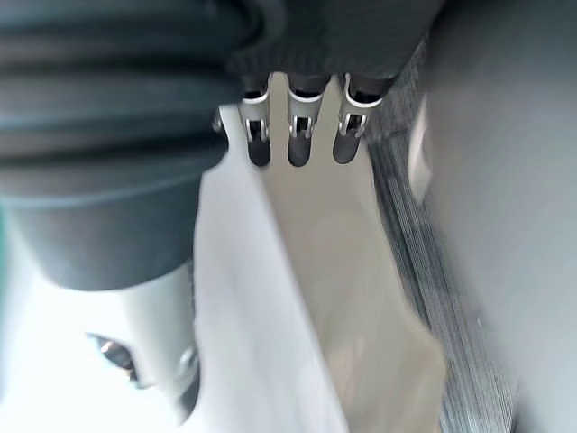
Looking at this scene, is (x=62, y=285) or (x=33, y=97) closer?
(x=33, y=97)

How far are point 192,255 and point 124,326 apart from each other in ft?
0.082

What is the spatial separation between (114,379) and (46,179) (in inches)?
2.34

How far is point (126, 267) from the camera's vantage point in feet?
0.215

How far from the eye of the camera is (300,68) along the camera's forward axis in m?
0.067

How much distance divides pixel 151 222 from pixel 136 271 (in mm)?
14

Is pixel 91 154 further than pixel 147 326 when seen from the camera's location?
No

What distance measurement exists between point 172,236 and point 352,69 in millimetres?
64

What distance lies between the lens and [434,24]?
0.187m

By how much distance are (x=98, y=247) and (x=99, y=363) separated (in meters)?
0.038

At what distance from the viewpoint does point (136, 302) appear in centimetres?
7.1

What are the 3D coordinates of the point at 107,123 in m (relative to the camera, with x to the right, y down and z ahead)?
(-0.031, -0.019, 0.049)

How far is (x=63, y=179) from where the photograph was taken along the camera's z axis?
0.165 feet

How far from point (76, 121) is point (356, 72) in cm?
6.5

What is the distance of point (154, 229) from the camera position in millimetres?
65

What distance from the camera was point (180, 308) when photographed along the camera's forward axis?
80mm

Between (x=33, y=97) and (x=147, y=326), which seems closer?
(x=33, y=97)

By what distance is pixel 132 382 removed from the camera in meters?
0.080

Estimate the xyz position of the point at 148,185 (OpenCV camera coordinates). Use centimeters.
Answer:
(-2.8, -0.9, 5.8)

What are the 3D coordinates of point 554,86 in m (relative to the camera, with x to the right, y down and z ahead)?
(0.149, -0.077, 0.145)

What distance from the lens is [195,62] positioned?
0.169ft
